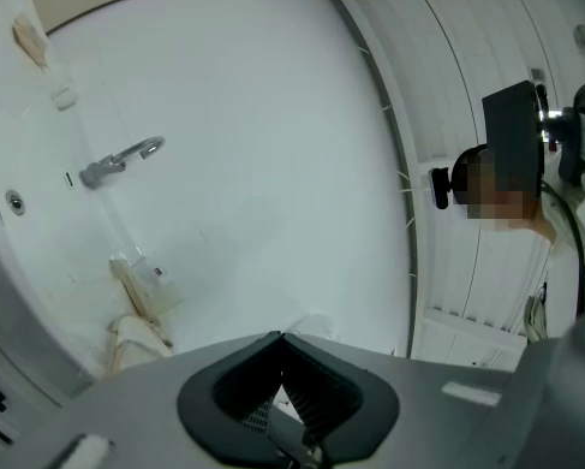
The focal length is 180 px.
### Camera distance of pixel x=255, y=236?
726 millimetres from the camera.

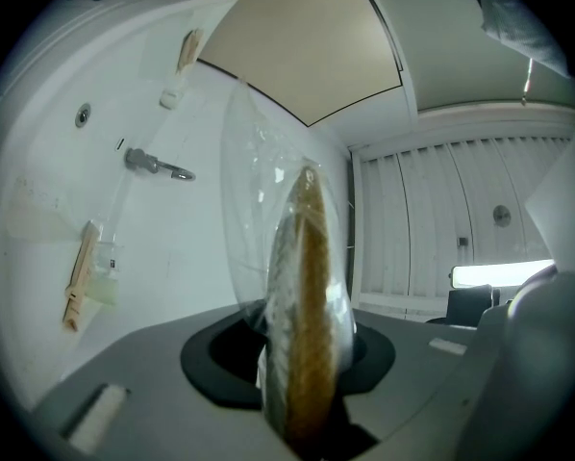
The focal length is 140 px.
### Camera distance of pixel x=310, y=145?
1192 millimetres from the camera.

